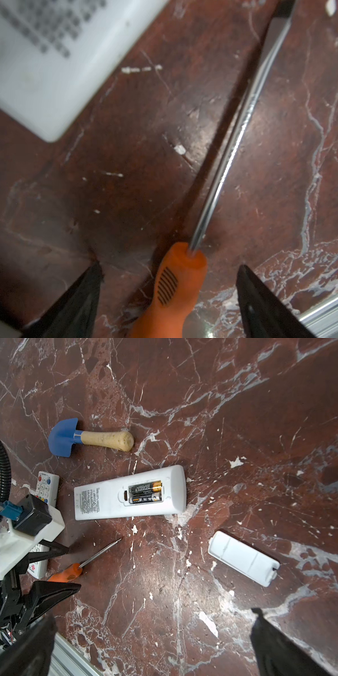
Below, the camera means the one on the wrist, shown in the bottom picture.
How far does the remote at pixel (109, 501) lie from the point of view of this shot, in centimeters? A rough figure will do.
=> Approximately 26 cm
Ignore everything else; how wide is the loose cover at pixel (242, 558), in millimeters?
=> Approximately 26 mm
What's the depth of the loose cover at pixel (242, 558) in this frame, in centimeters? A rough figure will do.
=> Approximately 19 cm
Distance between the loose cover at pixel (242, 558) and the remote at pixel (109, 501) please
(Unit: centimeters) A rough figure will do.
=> Approximately 17 cm
